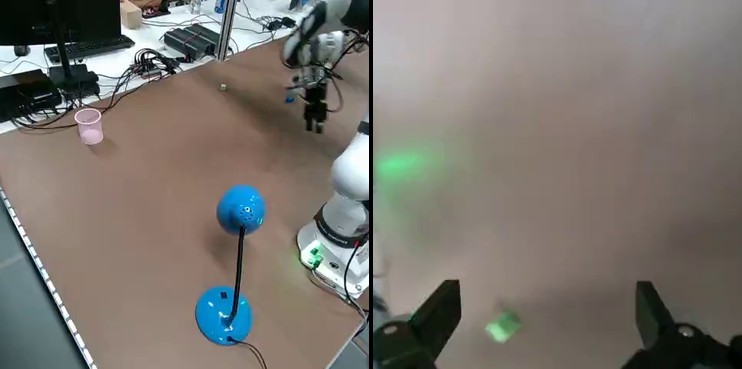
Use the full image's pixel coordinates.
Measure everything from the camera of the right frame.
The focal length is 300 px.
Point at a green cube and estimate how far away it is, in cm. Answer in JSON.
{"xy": [504, 327], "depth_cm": 32.7}
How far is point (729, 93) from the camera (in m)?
0.15
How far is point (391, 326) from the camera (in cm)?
9.7
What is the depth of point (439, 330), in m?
0.12
